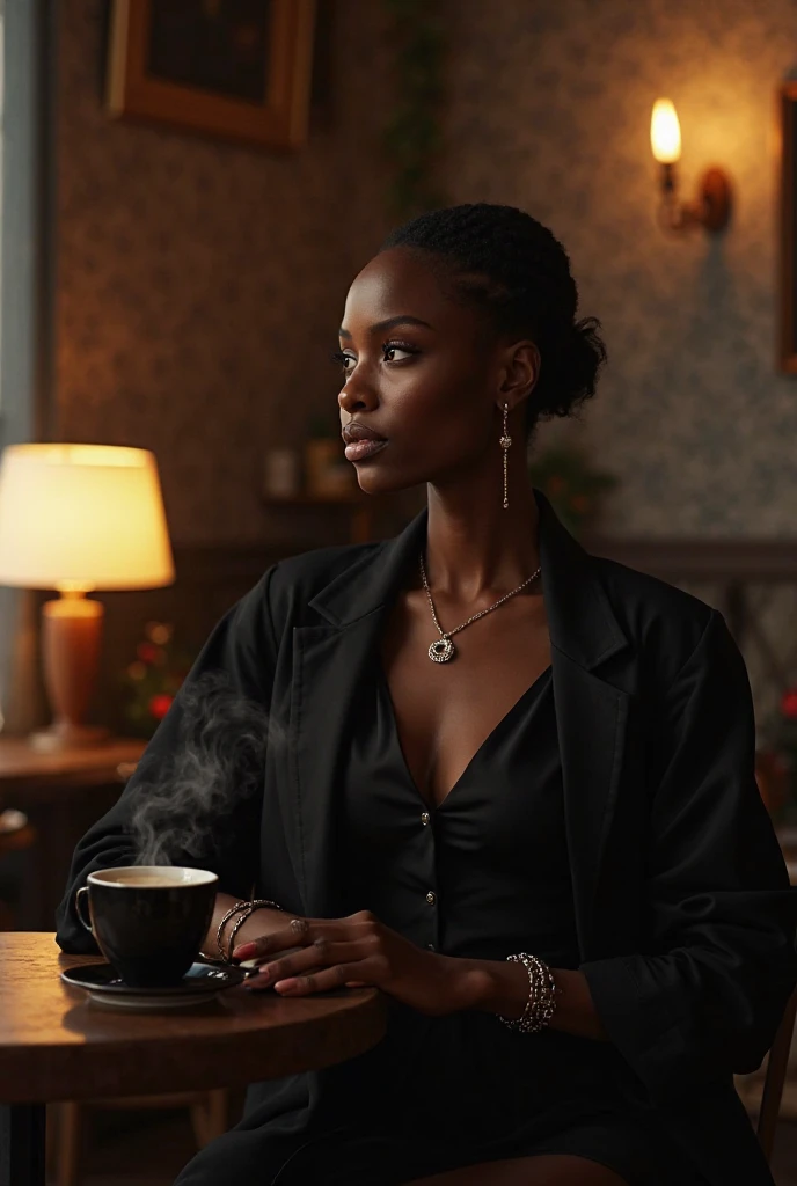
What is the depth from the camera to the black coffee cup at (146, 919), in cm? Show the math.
Edge pixels: (75, 911), (213, 911)
Physical size across the line of sight ≈ 11.2 cm
Size in pixels = 213 − 75 = 138 px
Focal length ≈ 1660 px
Depth = focal length × physical size ÷ size in pixels = 1660 × 11.2 ÷ 138 = 134.7 cm
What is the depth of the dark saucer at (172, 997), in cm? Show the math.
Edge pixels: (61, 977), (247, 975)
Physical size across the line of sight ≈ 15.3 cm
Size in pixels = √((247 − 61)² + (977 − 975)²) = 186 px
Depth = focal length × physical size ÷ size in pixels = 1660 × 15.3 ÷ 186 = 136.5 cm
